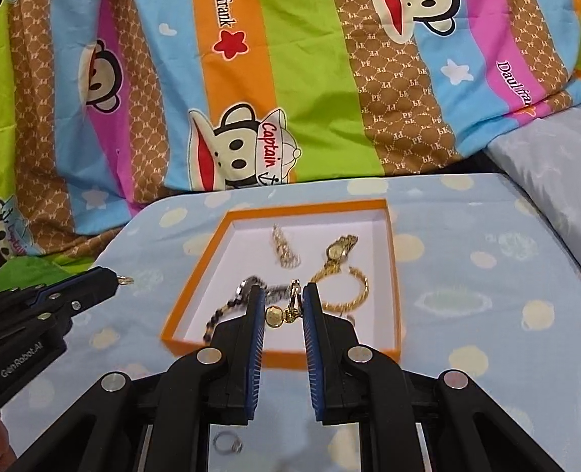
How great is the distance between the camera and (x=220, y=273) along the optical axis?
1.186 feet

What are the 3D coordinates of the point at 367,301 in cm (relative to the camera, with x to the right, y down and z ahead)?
(7.3, 6.2, 28.7)

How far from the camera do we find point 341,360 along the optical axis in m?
0.076

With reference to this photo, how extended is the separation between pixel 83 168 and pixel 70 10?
0.368 meters

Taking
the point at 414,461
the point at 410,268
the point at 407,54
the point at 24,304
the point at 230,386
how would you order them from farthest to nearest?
the point at 407,54
the point at 410,268
the point at 24,304
the point at 230,386
the point at 414,461

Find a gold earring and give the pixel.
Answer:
(282,314)

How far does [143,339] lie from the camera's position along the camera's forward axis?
11.80 inches

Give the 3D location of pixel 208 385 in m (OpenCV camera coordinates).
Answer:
(-0.020, 0.037, 0.068)

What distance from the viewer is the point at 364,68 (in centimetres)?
49.7

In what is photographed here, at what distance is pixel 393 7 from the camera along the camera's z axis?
46.5 centimetres

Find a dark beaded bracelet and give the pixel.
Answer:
(216, 318)

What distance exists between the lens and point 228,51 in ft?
1.691

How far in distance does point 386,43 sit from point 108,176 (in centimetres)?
65.5

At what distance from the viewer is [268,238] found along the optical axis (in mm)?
398

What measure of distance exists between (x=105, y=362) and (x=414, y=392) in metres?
0.331

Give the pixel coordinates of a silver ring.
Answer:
(228,442)

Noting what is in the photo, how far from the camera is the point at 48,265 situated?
0.520m

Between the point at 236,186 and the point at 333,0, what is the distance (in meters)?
0.416

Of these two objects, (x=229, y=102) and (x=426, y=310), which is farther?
(x=229, y=102)

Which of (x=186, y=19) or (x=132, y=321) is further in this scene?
(x=186, y=19)
